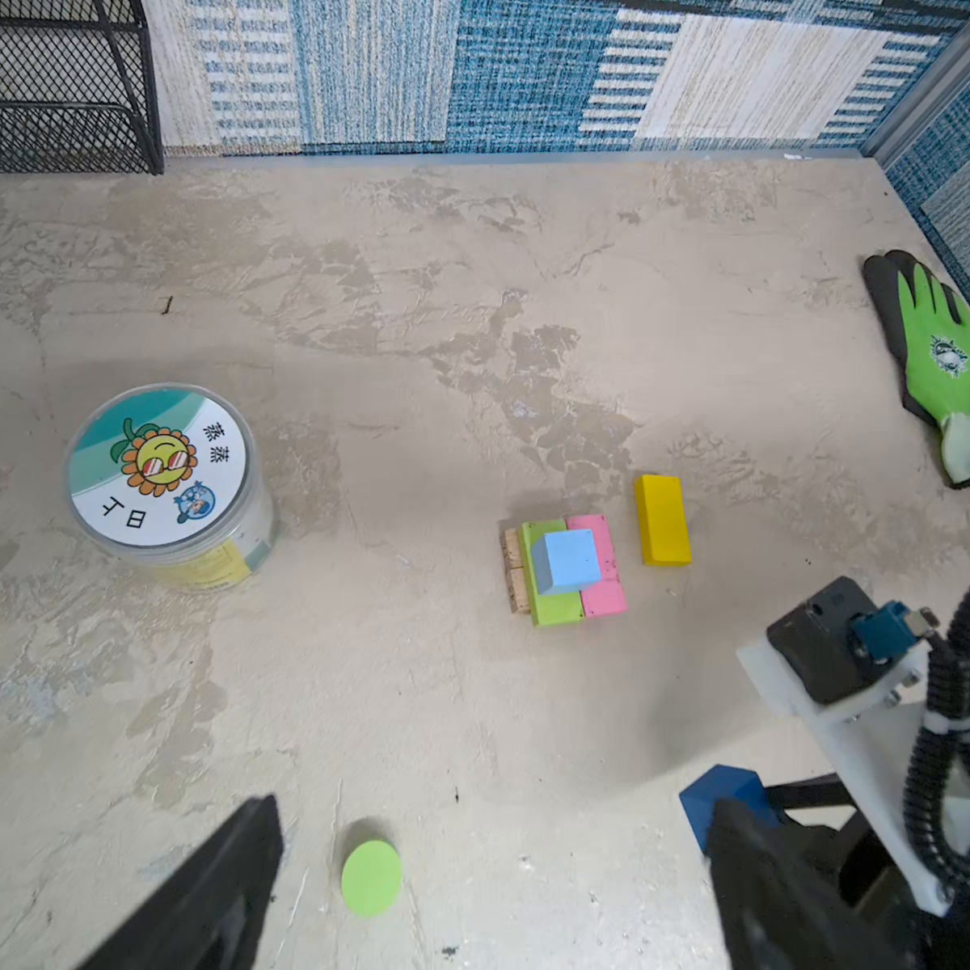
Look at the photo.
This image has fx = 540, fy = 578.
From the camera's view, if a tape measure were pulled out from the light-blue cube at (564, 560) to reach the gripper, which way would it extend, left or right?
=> Left.
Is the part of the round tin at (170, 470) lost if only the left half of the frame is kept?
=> No.
